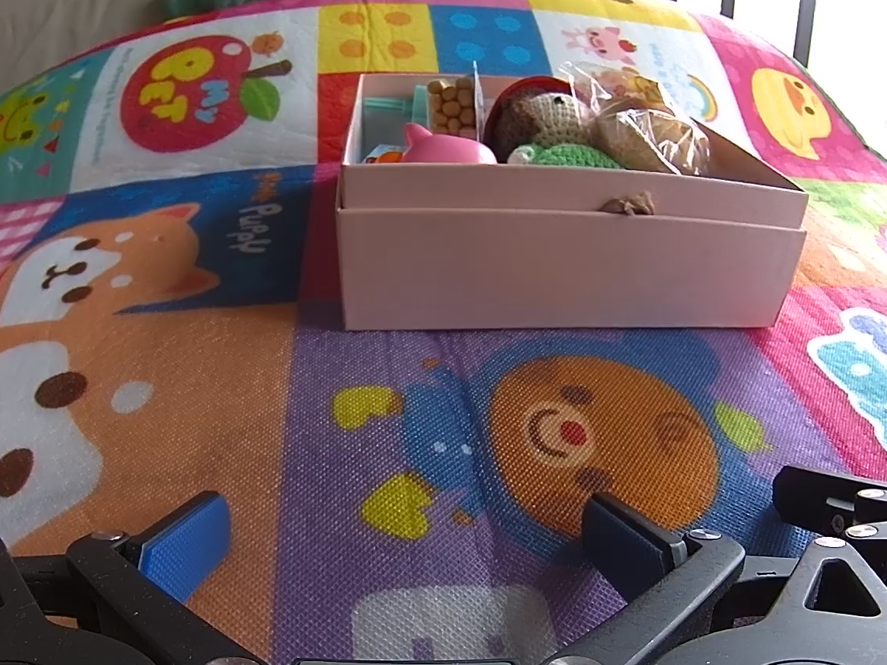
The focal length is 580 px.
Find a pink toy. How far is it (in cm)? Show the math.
Position in the image: (429, 146)
Edge pixels: (406, 142), (484, 145)
Apparent size = √((484 - 406)² + (145 - 142)²) = 78 px
Actual size ≈ 3.1 cm
Distance = focal length · actual size / apparent size = 580 · 3.1 / 78 = 23.1 cm
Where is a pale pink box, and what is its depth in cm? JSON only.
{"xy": [441, 247], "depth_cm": 20.8}
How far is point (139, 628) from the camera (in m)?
0.067
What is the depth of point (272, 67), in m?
0.429
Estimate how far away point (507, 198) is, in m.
0.199
